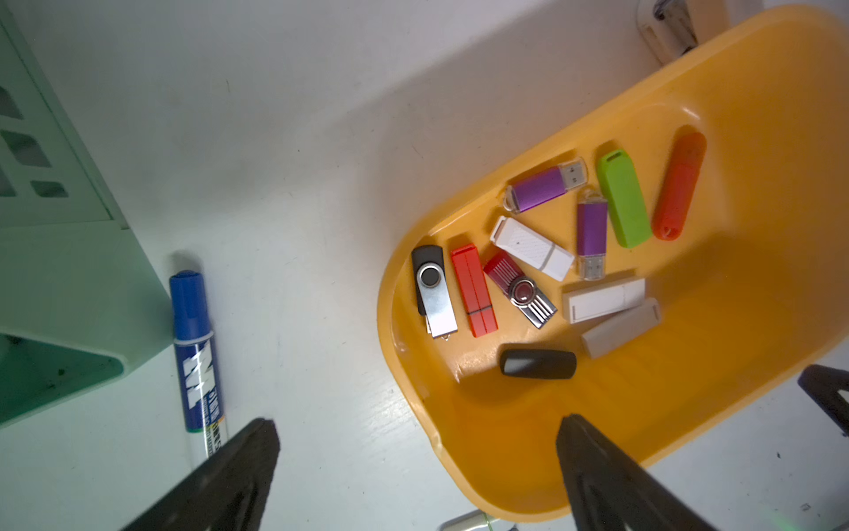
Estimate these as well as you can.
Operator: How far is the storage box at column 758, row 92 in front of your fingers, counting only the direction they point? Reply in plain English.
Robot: Only counting the approach direction, the storage box at column 758, row 92 is forward of the fingertip plane by 10.8 centimetres.
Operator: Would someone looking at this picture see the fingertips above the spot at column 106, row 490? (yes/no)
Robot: Yes.
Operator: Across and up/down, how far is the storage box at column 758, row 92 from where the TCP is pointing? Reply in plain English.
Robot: Aligning the claw with the storage box at column 758, row 92 in the tool frame takes 17.1 centimetres right and 9.2 centimetres up.
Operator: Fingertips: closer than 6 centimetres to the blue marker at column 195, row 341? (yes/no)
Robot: No
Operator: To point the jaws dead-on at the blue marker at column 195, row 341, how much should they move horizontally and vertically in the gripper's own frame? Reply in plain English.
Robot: The sideways and vertical offset from the gripper's axis to the blue marker at column 195, row 341 is 12.3 centimetres left and 2.1 centimetres down.
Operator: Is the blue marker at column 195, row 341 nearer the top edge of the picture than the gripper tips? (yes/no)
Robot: Yes.
